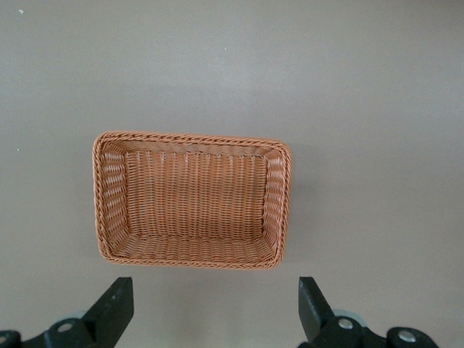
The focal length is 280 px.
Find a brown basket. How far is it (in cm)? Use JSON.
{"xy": [184, 199], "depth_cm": 54.6}
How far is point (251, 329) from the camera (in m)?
0.60
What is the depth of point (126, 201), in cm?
54.4
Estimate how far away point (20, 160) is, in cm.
52.4
